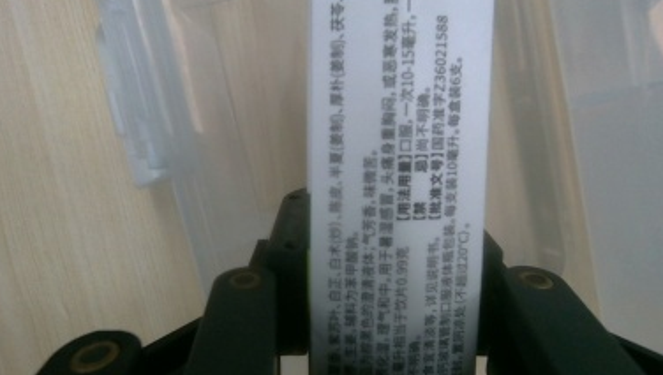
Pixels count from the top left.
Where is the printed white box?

The printed white box is between the black gripper's fingers.

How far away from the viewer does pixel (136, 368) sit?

5.8 cm

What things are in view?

A white box with Chinese text, clear plastic containers, a black gripper, a wood-grain surface

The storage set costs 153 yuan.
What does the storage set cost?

153 yuan

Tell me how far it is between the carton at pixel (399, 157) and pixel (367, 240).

1.6 cm

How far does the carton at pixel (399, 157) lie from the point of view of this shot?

6.7 cm

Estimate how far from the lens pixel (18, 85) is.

20.6 cm

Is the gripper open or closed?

The gripper is closed on a white box.

